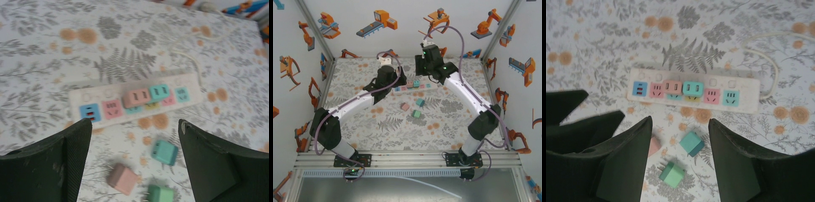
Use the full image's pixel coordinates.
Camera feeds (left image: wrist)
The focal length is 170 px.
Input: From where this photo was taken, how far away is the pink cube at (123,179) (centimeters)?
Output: 29.5 centimeters
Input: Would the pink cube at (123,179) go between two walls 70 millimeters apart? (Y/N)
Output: Y
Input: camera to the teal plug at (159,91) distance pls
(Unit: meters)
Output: 0.307 meters
